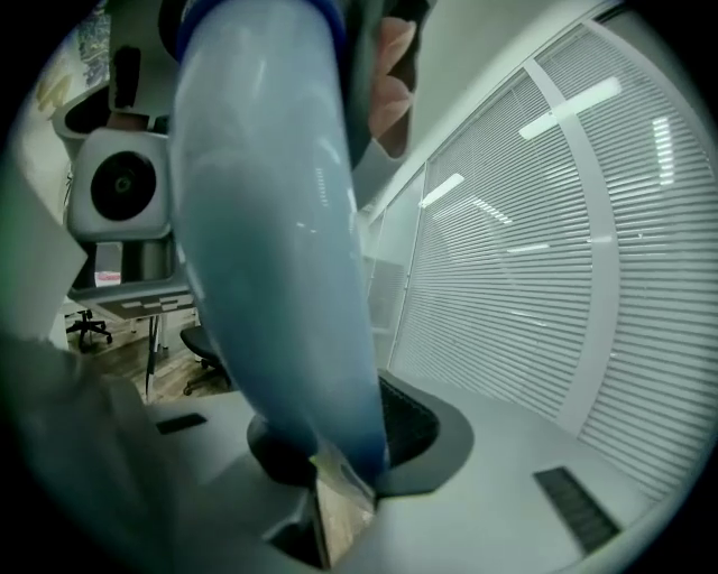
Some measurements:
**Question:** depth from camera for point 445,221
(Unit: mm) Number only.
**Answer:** 1048

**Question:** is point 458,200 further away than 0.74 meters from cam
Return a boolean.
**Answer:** true

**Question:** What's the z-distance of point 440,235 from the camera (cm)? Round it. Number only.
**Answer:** 109

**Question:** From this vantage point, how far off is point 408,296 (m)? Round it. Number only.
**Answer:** 1.39

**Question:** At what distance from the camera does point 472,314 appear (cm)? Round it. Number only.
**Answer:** 73

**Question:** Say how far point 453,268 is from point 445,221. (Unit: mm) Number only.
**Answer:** 371

